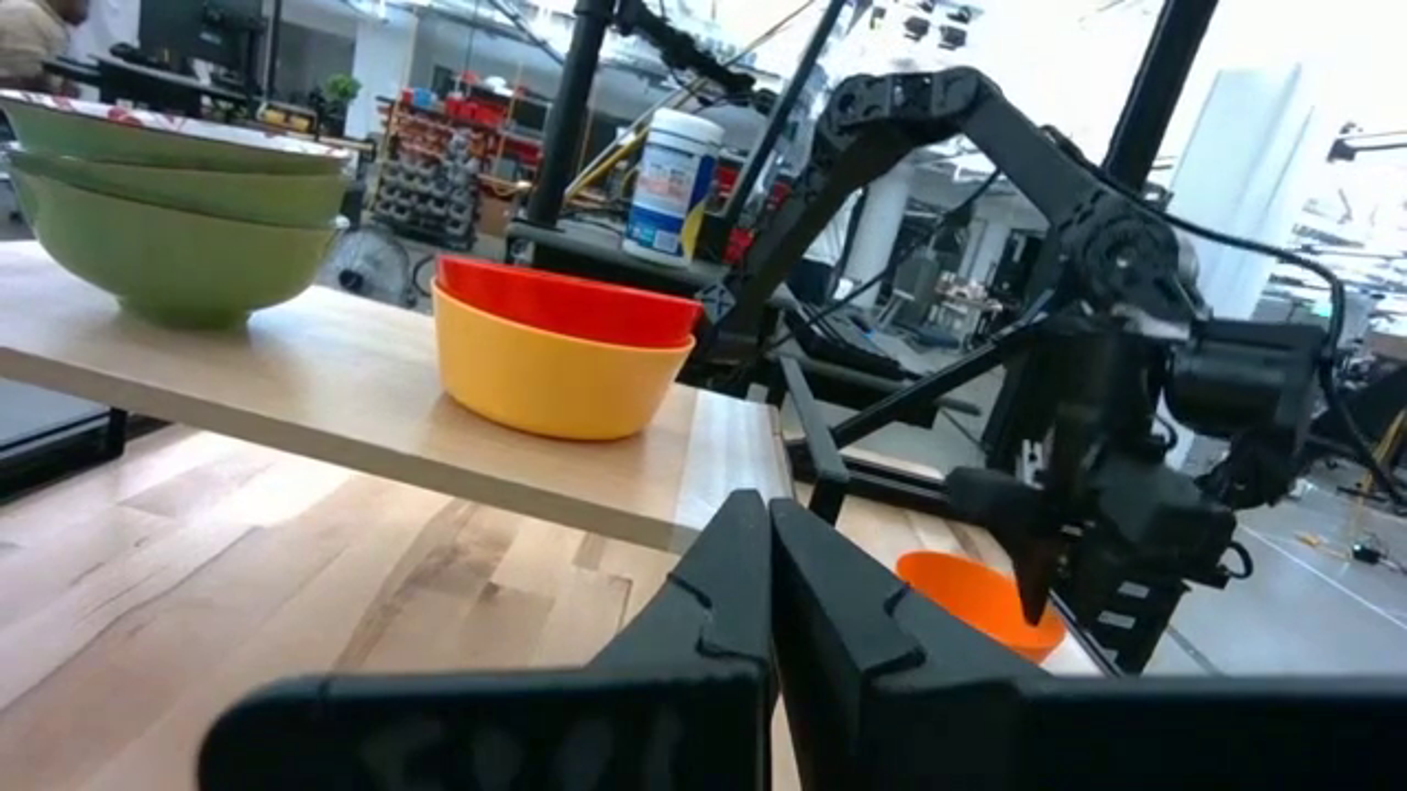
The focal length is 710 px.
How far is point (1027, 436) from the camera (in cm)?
96.1
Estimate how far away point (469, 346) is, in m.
0.278
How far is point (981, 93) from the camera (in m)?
0.519
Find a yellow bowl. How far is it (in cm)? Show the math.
Position in the image: (559, 376)
Endpoints: (438, 348), (662, 397)
Span in the image = sqrt((662 - 438)^2 + (397 - 348)^2) = 229 px
Actual span ≈ 9.4 cm
Distance = focal length * actual span / span in the image = 710 * 9.4 / 229 = 29.1 cm
